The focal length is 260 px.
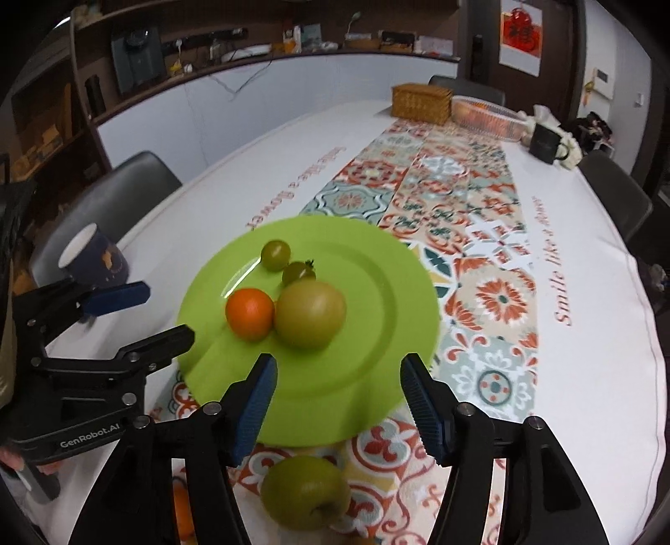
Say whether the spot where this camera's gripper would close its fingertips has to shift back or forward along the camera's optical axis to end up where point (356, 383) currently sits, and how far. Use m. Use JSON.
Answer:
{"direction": "forward", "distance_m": 0.036}

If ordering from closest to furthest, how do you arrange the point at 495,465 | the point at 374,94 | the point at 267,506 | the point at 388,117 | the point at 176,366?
the point at 267,506 → the point at 495,465 → the point at 176,366 → the point at 388,117 → the point at 374,94

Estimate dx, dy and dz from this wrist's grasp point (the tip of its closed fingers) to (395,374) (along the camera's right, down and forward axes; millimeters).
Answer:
(37, 20, 33)

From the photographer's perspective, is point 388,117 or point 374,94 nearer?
point 388,117

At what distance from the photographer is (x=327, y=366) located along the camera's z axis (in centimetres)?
18.1

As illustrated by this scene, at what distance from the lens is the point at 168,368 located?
186mm

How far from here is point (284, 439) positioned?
0.136 meters

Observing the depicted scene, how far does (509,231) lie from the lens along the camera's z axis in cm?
27.5

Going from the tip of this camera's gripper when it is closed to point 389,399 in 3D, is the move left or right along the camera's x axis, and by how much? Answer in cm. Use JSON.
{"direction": "right", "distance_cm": 3.0}

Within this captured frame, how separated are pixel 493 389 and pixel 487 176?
0.373m

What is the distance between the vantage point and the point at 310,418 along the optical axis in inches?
5.81

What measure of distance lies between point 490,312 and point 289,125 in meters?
0.667

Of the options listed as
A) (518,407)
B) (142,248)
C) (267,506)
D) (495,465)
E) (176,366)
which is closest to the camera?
(267,506)

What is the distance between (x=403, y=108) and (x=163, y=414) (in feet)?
2.619

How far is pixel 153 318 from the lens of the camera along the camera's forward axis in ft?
0.724

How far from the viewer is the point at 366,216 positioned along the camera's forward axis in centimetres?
29.7

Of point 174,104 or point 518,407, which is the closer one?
point 518,407

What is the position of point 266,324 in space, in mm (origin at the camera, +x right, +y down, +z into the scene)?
(-52, 26, 182)

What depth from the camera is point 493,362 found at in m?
0.176

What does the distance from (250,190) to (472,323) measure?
34.8 cm

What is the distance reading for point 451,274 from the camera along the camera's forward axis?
234 millimetres

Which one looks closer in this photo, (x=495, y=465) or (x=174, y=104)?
(x=495, y=465)

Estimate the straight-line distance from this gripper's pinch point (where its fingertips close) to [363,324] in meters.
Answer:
0.074

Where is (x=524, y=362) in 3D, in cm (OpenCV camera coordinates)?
(15.7, 6.2, 17.2)

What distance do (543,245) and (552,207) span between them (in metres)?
0.144

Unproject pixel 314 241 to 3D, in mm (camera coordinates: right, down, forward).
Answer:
(-24, -47, 254)

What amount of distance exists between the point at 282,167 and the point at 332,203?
159mm
